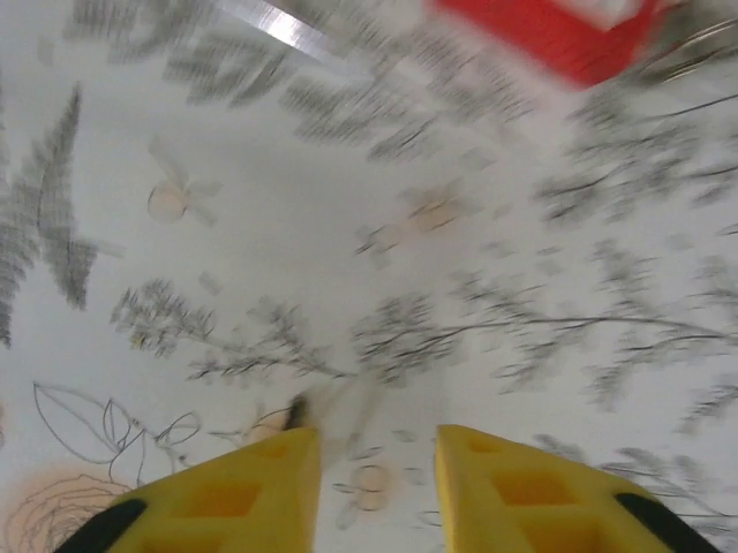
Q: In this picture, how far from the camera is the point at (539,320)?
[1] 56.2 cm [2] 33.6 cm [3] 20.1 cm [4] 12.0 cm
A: 4
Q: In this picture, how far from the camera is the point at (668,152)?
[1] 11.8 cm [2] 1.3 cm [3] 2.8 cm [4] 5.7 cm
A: 1
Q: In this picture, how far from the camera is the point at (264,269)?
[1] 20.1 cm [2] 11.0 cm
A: 2
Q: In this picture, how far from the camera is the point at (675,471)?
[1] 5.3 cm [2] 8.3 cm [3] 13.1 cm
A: 3
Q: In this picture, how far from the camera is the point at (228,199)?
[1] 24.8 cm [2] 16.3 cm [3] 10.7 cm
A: 3
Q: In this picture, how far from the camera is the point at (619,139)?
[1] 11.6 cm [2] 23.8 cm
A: 1
